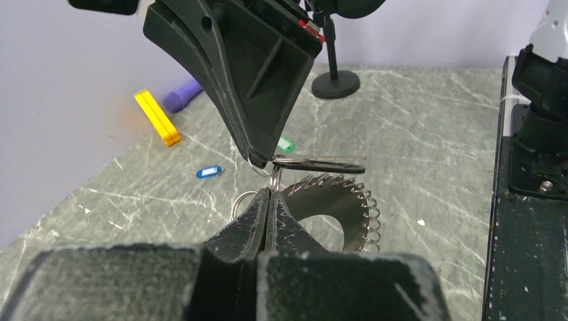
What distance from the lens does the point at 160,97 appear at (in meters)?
0.727

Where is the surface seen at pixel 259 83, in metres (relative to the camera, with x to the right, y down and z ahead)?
(-0.013, -0.044, 0.160)

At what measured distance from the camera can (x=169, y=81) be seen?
2.427 feet

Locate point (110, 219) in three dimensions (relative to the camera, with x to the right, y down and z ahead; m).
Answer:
(-0.302, 0.101, 0.503)

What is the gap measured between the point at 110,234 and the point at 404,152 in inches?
19.81

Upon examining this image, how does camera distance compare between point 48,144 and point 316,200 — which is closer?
point 316,200

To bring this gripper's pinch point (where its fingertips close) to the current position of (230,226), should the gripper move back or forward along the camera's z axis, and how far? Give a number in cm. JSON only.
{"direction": "back", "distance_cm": 5.4}

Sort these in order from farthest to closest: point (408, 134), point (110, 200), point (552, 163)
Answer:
point (110, 200) → point (408, 134) → point (552, 163)

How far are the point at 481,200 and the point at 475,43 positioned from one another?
0.412 m

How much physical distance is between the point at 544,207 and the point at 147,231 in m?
0.551

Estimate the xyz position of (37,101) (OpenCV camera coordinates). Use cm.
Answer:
(-44.7, -11.1, 51.9)

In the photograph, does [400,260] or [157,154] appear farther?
[157,154]

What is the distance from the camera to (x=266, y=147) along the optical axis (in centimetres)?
14.3

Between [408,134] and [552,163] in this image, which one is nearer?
[552,163]

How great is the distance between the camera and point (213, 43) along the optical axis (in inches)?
6.13

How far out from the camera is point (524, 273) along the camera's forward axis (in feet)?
0.984

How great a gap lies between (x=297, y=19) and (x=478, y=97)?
0.497 m

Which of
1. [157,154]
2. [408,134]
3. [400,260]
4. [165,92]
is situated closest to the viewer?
[400,260]

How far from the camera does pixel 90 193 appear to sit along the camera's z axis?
22.56 inches

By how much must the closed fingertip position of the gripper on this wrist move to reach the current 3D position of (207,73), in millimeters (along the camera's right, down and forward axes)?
(-36, -67, 13)

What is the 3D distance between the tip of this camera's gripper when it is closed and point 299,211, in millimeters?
33

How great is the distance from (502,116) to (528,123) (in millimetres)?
102

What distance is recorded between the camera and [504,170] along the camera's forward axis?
397 millimetres

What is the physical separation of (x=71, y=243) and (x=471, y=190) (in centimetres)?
62.8

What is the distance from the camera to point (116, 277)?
0.032m

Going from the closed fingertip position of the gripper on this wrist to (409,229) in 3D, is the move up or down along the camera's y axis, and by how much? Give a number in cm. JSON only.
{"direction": "down", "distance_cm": 6.9}

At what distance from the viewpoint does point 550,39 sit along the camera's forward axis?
31.0 centimetres
